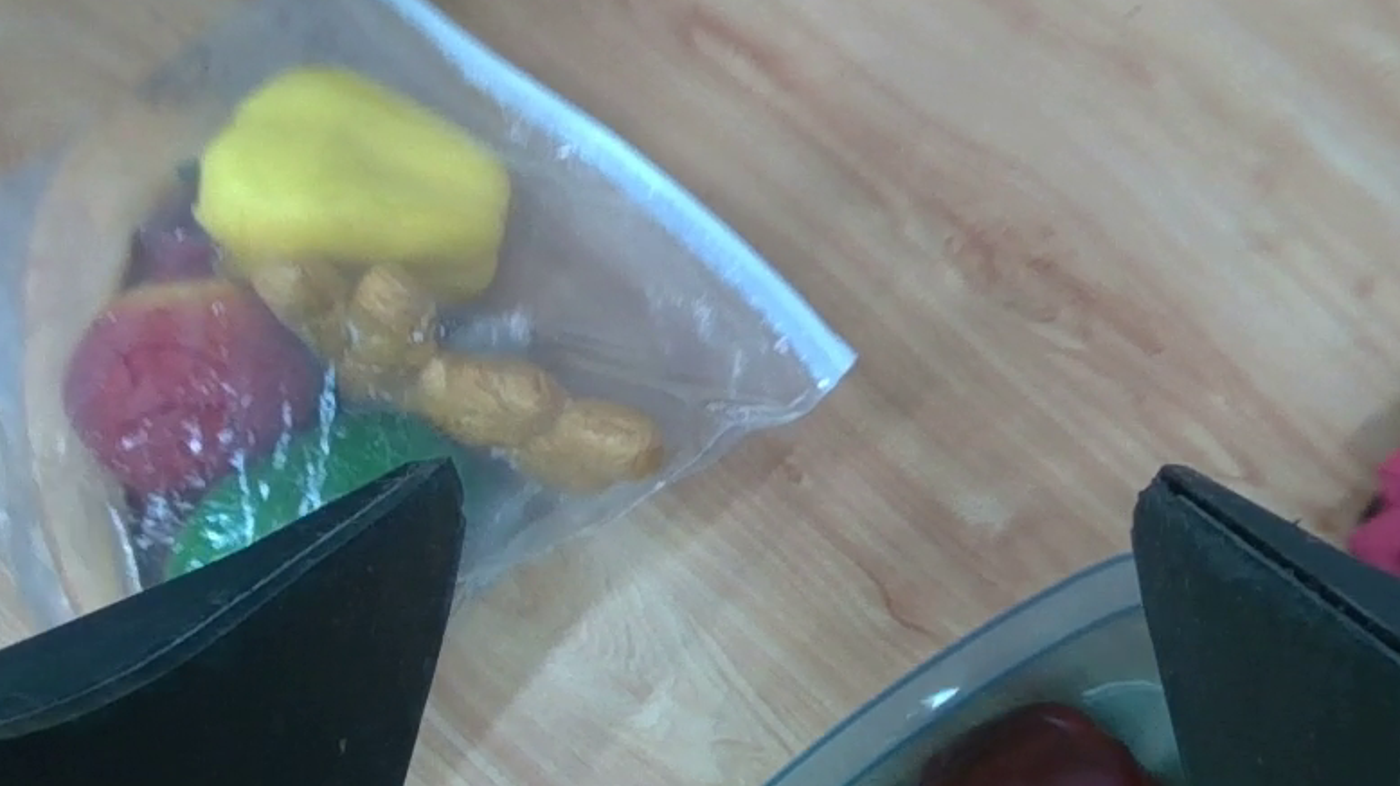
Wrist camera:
Query: What length does the yellow pepper near (350, 178) have?
Result: 9.2 centimeters
Query: what depth is the yellow pepper near (350, 178) at
Result: 35.5 centimeters
